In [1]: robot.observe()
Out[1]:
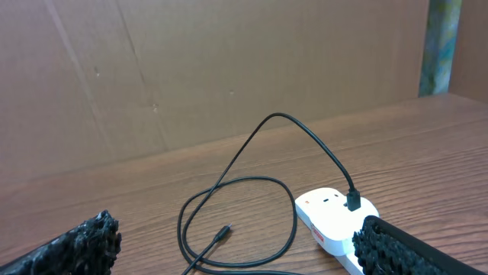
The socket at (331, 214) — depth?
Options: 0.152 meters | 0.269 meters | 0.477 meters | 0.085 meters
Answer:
0.269 meters
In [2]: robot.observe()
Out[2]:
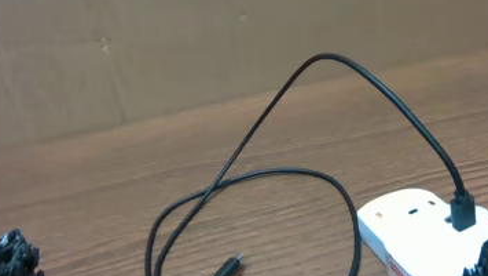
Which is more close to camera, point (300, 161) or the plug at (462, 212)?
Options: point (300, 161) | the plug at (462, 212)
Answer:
the plug at (462, 212)
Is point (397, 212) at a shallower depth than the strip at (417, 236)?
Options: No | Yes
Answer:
No
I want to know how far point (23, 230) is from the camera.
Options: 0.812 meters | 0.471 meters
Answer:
0.471 meters
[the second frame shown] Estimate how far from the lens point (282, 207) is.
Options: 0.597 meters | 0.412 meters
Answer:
0.412 meters
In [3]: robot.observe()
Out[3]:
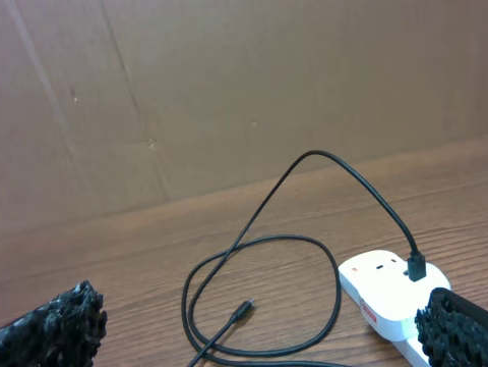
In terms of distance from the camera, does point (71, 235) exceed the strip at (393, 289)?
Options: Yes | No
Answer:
Yes
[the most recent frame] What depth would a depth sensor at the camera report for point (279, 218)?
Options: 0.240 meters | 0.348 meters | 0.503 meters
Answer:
0.503 meters
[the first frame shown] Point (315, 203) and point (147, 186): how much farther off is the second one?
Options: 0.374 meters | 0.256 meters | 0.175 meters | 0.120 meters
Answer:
0.175 meters
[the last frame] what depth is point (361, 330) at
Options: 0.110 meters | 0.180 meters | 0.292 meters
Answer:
0.292 meters
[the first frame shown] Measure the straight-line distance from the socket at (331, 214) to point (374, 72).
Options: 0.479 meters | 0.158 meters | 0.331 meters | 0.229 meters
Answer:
0.479 meters
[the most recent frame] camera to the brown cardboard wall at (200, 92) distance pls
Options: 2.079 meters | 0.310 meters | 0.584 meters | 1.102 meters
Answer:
0.584 meters
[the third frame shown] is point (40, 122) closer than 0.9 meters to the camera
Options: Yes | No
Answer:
Yes
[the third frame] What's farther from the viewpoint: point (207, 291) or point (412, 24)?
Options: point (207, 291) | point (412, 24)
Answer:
point (412, 24)
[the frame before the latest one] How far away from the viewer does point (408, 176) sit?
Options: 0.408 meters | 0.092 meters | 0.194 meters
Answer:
0.408 meters
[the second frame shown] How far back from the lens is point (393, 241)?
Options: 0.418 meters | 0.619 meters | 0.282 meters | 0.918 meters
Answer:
0.282 meters
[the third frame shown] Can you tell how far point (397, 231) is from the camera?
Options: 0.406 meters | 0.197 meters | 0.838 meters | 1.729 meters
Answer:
0.406 meters
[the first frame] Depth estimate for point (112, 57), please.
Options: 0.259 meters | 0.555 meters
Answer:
0.555 meters
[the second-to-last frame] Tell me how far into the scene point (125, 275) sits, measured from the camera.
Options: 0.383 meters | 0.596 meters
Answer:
0.383 meters
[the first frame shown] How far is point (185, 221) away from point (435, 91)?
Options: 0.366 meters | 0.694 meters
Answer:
0.694 meters
